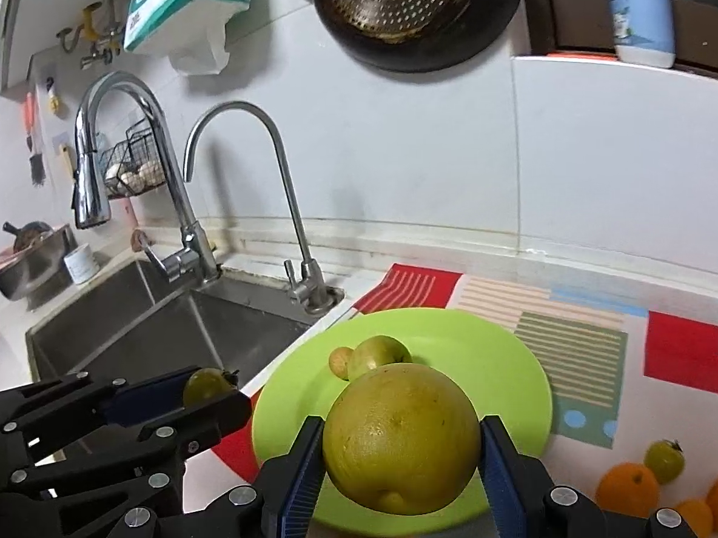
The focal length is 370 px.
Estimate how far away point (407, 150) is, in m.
0.39
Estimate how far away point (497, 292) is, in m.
0.38
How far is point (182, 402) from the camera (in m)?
0.15
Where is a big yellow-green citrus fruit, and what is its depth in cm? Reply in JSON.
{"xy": [401, 438], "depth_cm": 9.5}
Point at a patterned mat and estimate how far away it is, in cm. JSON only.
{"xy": [688, 355], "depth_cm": 27.0}
